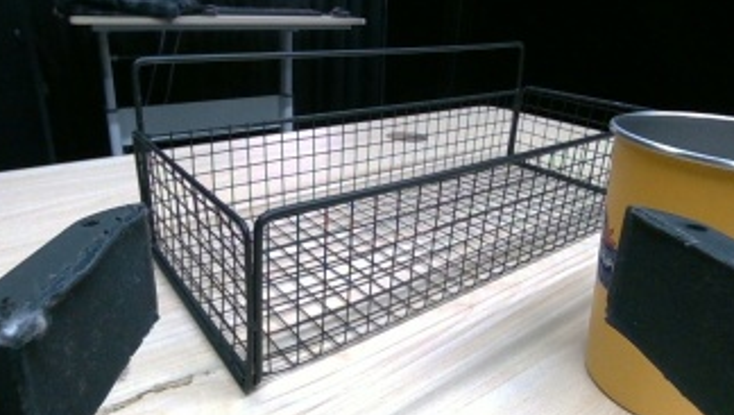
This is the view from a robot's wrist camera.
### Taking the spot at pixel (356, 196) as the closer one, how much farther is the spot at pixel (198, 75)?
By about 1.95m.

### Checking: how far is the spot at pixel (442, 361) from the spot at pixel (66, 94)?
Straight line: 2.00m.

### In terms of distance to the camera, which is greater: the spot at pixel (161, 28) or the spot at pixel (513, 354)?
The spot at pixel (161, 28), it's more distant.

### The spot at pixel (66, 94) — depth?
Estimated at 1.78m.

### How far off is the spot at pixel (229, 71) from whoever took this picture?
2.25m.

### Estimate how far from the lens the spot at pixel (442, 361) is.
Depth: 0.23m.

